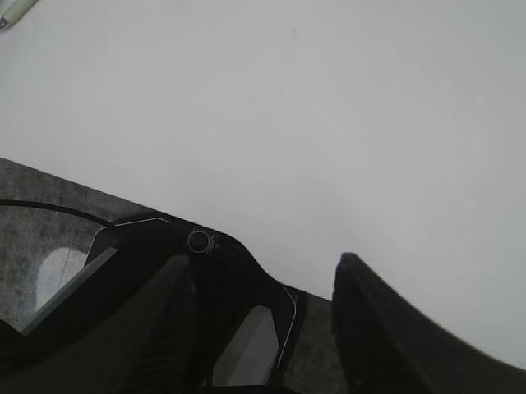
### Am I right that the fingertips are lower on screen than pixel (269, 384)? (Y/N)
N.

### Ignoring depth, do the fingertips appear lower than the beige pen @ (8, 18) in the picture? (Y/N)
Y.

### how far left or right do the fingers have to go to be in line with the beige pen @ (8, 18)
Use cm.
left: 23.6

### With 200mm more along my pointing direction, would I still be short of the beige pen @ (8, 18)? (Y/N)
Y.

